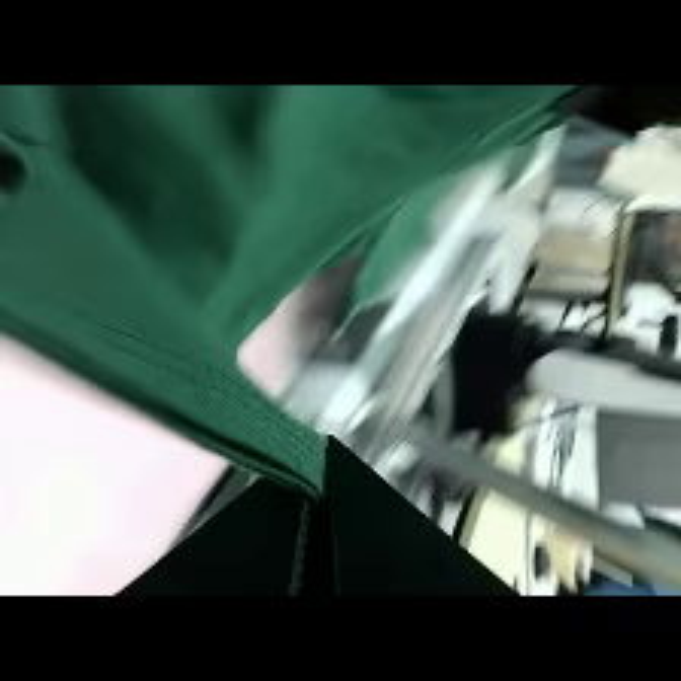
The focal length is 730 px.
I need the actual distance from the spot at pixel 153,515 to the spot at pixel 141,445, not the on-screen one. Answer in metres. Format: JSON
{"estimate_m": 0.051}

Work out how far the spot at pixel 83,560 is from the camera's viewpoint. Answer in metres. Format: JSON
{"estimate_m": 0.379}

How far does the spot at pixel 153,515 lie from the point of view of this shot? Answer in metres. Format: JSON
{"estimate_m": 0.431}

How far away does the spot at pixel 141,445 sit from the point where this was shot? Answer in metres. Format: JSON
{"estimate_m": 0.406}

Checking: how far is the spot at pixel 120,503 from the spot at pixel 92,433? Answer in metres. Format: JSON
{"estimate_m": 0.053}

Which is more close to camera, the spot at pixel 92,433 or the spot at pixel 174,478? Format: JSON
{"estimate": "spot at pixel 92,433"}

